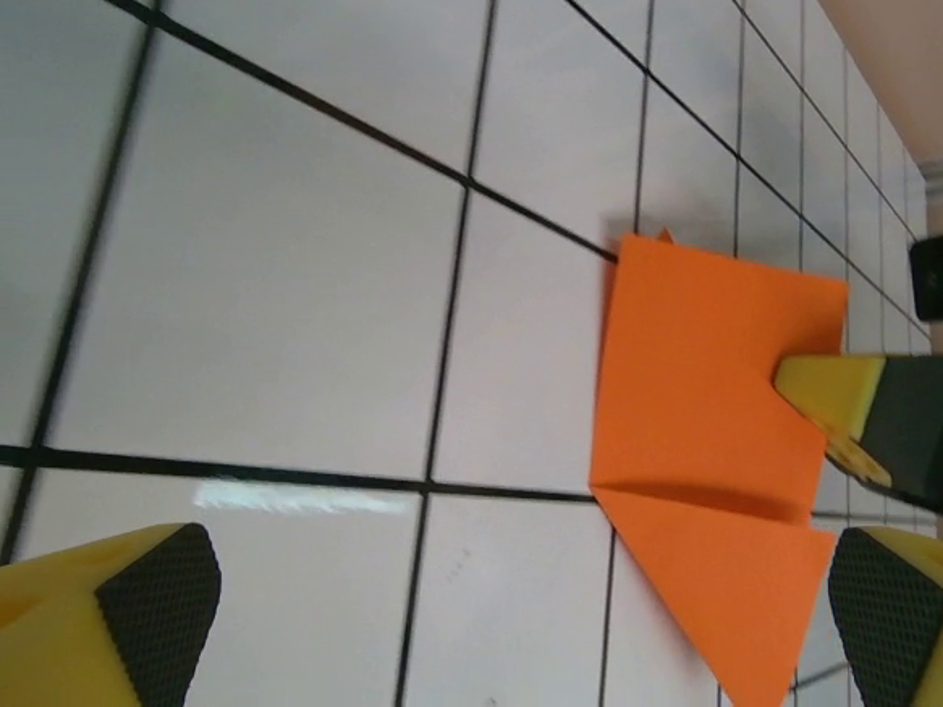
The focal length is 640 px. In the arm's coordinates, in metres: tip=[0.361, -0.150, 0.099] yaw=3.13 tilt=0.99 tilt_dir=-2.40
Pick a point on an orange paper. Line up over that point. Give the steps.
Orange paper: pixel (706, 463)
Spot straight below the gripper: (245, 502)
Error right in the image ≈ 0.180 m
Error up in the image ≈ 0.001 m
Image right, in the arm's axes = (cos(yaw), sin(yaw)) = (cos(3.13), sin(3.13)) = (-1.000, 0.012)
Image up, in the arm's axes = (-sin(yaw), cos(yaw)) = (-0.012, -1.000)
Move = error right · image right + error up · image up = 0.180 · (-1.000, 0.012) + 0.001 · (-0.012, -1.000) = (-0.180, 0.001) m
Goal = tip + move = (0.361, -0.150) + (-0.180, 0.001) = (0.181, -0.149) m
Length of the move = √((-0.180)² + 0.001²) = 0.180 m
Lined up before the move (within 0.02 m)? 0.180 ≥ 0.02, so no
